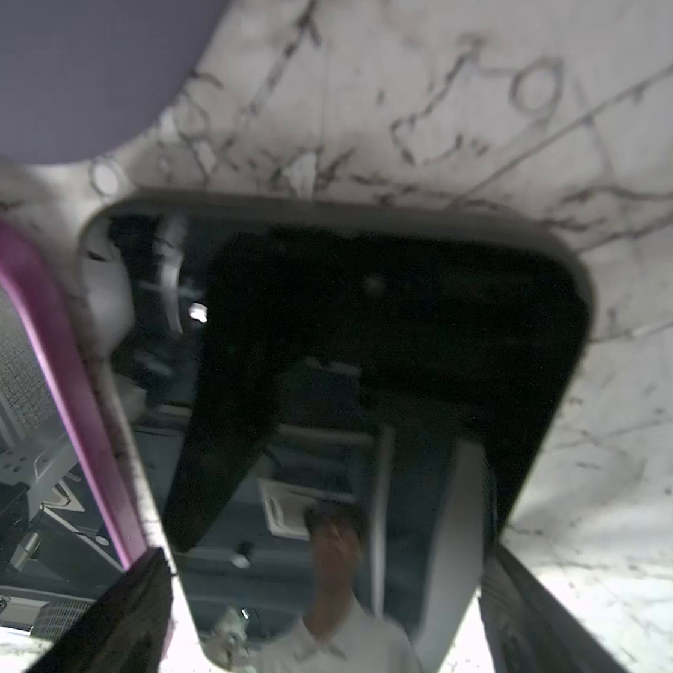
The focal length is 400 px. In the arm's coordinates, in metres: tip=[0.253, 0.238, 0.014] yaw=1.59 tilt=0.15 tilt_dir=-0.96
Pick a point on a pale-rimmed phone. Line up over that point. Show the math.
Pale-rimmed phone: pixel (356, 370)
Where the gripper would land: (329, 576)
Offset right in the picture ≈ 0.004 m
Offset up in the picture ≈ 0.057 m
Picture right, in the arm's axes = (cos(yaw), sin(yaw)) = (cos(1.59), sin(1.59)) = (-0.019, 1.000)
Picture up, in the arm's axes = (-sin(yaw), cos(yaw)) = (-1.000, -0.019)
Move = offset right · picture right + offset up · picture up = 0.004 · (-0.019, 1.000) + 0.057 · (-1.000, -0.019) = (-0.057, 0.003) m
Goal = tip + move = (0.253, 0.238) + (-0.057, 0.003) = (0.196, 0.241) m
Distance to move = √((-0.057)² + 0.003²) = 0.057 m
Lined up before the move (within 0.02 m)? 0.057 ≥ 0.02, so no
